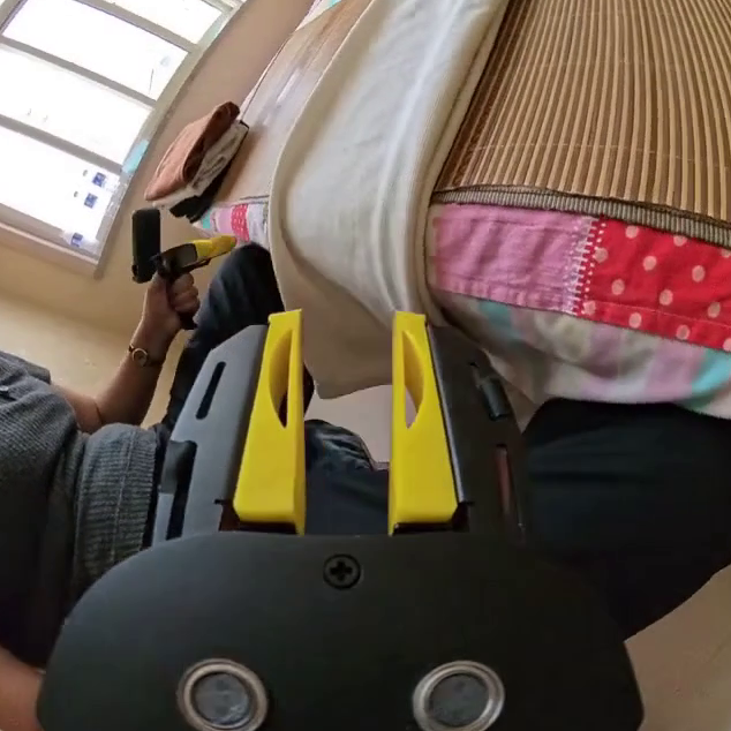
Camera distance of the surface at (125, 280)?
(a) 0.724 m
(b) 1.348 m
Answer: b
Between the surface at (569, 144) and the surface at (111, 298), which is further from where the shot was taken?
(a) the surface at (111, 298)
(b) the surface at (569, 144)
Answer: a
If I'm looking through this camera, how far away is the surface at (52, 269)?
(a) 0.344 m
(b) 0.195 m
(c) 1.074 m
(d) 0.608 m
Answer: c
